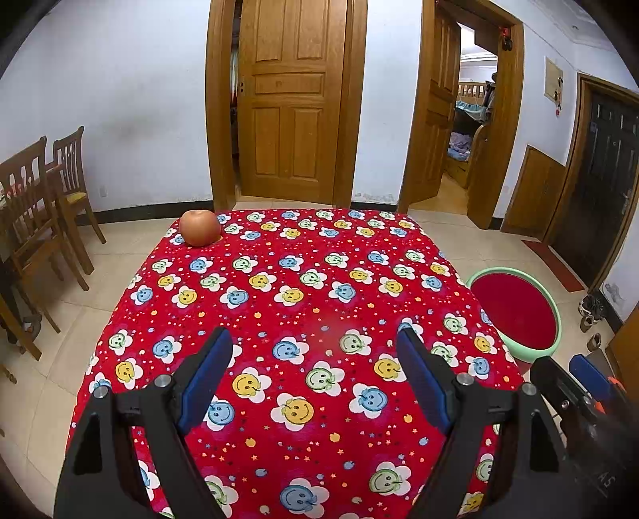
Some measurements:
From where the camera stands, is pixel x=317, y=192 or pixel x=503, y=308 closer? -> Pixel x=503, y=308.
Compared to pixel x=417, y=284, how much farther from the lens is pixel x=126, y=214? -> 124 centimeters.
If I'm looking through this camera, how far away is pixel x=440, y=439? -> 17 centimeters.
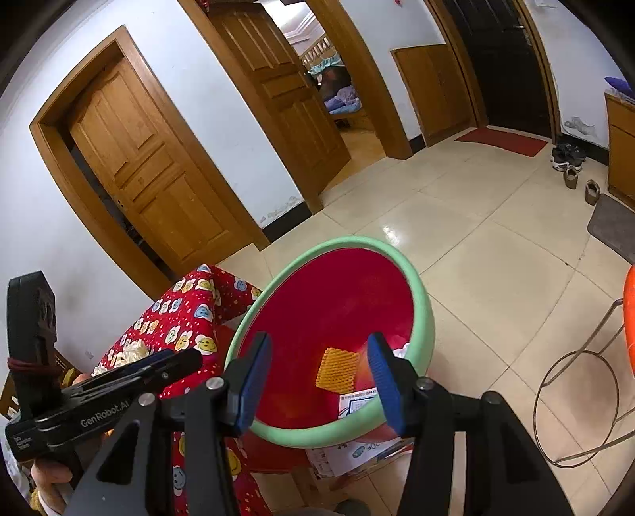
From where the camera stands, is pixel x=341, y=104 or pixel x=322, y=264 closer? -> Pixel x=322, y=264.
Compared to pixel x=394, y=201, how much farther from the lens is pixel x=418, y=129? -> 25 centimeters.
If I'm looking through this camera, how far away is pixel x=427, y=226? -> 106 centimeters.
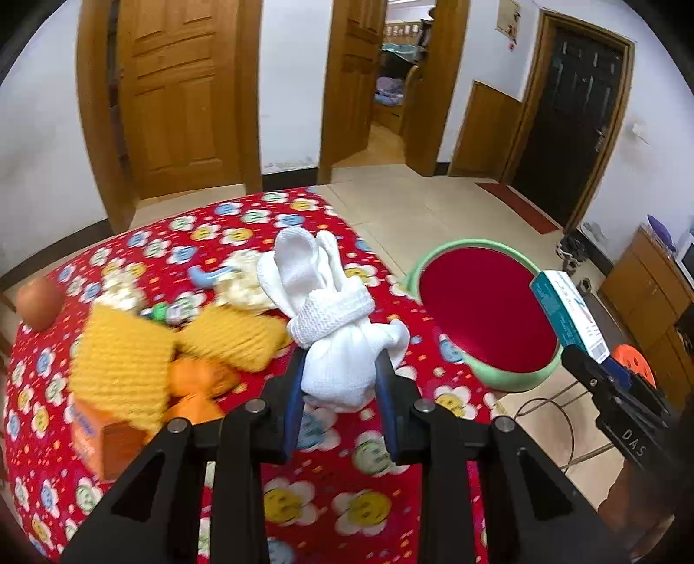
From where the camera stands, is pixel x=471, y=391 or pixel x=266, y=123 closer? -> Pixel x=471, y=391.
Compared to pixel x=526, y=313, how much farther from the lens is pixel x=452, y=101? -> 110 centimeters.
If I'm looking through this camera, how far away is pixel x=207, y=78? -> 99 centimeters.
